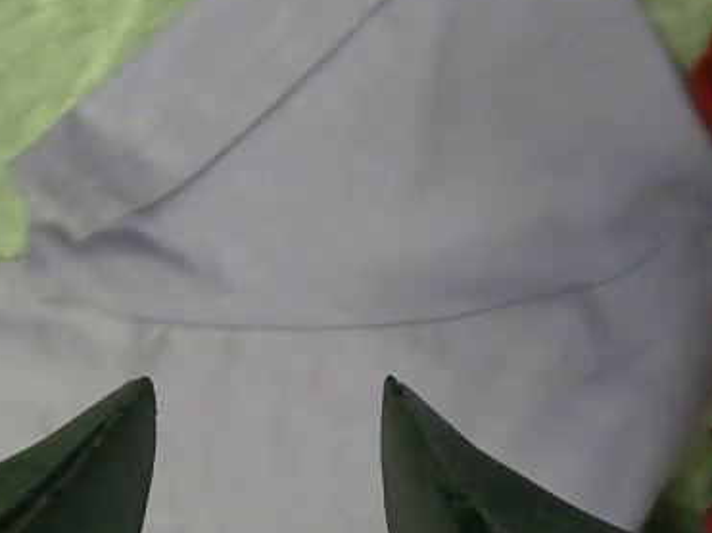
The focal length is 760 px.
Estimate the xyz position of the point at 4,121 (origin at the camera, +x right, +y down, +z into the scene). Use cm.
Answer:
(-12.3, -5.1, 25.7)

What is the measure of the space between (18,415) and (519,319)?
7.28 inches

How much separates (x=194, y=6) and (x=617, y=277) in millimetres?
152

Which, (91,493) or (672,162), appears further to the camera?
(672,162)

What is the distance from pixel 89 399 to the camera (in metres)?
0.265

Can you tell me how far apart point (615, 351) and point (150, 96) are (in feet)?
0.540

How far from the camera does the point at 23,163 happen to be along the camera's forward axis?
0.257m

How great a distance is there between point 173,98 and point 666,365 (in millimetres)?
171

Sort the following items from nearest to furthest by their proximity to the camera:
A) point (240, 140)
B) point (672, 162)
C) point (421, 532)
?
point (421, 532) → point (672, 162) → point (240, 140)

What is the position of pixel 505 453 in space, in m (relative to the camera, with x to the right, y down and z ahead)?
(0.046, 0.058, 0.237)

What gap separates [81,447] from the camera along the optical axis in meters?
0.101

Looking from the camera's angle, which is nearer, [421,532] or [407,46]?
[421,532]

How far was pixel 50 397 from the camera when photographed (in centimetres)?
26.8

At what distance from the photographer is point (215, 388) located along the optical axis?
25.4cm

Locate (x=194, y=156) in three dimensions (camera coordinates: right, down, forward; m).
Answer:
(-0.053, -0.036, 0.244)

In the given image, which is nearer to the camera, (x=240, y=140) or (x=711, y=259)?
(x=711, y=259)

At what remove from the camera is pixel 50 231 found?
25.9 cm

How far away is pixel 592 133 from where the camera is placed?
0.220 metres

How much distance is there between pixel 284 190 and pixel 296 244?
0.017 metres

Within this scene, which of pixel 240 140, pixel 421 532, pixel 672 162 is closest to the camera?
pixel 421 532

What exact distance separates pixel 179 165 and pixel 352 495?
0.405 feet

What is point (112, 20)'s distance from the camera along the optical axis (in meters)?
0.244

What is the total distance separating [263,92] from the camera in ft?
0.777
